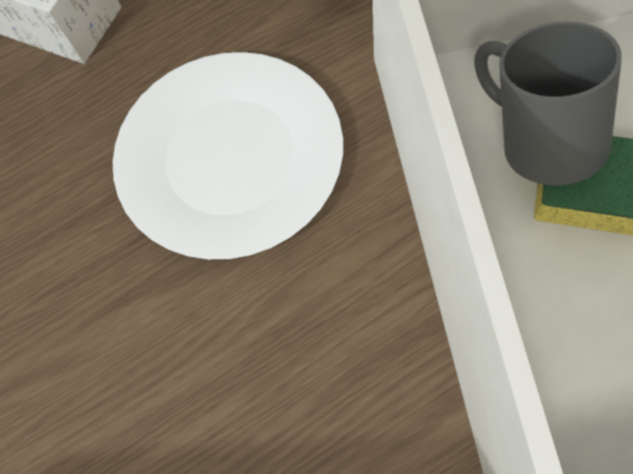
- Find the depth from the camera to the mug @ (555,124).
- It's roughly 45.0 centimetres from the lens.
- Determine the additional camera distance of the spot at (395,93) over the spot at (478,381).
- Roughly 10.1 centimetres.
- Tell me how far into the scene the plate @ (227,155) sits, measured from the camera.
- The depth is 58.7 centimetres.
